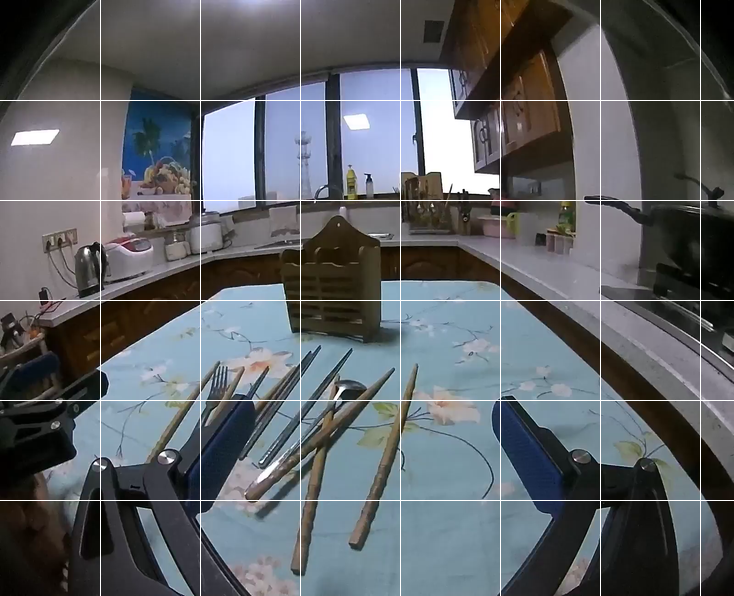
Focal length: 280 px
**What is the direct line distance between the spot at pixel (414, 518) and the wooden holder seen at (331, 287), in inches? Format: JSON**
{"value_in": 13}

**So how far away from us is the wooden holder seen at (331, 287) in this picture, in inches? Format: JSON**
{"value_in": 16}

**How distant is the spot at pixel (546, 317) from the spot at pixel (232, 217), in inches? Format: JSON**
{"value_in": 88}

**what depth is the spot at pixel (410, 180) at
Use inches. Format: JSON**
{"value_in": 64}

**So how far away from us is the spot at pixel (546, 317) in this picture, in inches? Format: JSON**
{"value_in": 19}

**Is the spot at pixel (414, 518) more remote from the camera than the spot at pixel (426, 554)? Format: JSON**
{"value": true}

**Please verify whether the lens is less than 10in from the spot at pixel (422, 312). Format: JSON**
{"value": false}

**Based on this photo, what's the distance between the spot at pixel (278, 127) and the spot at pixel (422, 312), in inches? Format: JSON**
{"value_in": 89}

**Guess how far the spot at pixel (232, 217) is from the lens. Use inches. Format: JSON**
{"value_in": 78}

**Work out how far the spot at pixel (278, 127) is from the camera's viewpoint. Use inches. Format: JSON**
{"value_in": 74}

